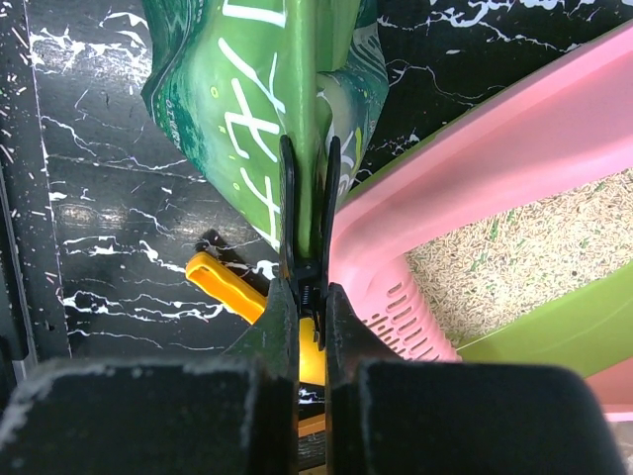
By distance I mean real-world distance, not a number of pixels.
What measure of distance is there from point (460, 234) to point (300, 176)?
25.0 cm

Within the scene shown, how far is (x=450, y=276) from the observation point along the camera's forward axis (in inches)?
14.10

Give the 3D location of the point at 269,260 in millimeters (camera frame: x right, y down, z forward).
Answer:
(-46, 18, 352)

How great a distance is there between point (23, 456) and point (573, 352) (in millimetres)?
433

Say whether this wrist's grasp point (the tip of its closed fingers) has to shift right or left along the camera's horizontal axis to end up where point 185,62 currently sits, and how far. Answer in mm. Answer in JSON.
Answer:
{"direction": "left", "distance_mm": 50}

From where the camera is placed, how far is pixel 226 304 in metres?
0.340

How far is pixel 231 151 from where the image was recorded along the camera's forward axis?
0.502ft

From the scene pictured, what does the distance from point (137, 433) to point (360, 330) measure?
70mm

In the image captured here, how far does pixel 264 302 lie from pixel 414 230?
0.177 metres

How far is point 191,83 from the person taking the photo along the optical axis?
0.479ft

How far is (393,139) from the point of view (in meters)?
0.311

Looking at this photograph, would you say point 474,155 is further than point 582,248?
No

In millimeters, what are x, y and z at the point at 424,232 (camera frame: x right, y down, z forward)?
(61, -5, 227)

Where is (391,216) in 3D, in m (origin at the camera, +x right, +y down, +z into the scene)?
(0.043, -0.015, 0.235)

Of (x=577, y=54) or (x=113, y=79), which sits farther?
(x=113, y=79)

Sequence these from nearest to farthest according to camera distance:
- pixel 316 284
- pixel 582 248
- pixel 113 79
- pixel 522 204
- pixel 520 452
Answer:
pixel 520 452 < pixel 316 284 < pixel 522 204 < pixel 113 79 < pixel 582 248

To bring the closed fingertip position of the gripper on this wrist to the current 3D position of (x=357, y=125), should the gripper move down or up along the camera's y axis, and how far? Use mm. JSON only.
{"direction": "up", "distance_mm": 67}

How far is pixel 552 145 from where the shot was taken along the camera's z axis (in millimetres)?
198

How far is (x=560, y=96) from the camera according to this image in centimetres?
21.8

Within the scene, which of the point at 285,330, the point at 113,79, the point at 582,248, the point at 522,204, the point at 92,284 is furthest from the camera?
the point at 582,248

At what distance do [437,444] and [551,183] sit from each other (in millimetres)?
202

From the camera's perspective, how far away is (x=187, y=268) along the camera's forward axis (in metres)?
0.320

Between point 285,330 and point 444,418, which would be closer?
point 444,418

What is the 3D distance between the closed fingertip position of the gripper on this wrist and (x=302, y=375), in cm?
24.2

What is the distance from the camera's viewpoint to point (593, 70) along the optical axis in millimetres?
217

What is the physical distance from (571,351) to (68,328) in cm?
47.8

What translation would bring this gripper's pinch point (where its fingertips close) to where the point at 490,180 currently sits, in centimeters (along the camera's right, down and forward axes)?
(9.3, -5.2, 5.9)
